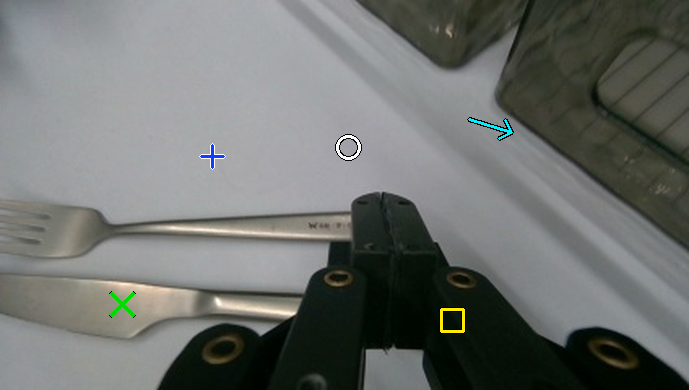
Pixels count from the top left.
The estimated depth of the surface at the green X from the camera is 0.139 m.
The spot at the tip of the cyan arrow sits 0.149 m from the camera.
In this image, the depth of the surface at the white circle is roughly 0.156 m.
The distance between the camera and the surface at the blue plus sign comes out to 0.163 m.
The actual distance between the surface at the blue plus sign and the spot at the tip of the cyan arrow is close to 0.133 m.
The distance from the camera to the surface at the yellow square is 0.061 m.
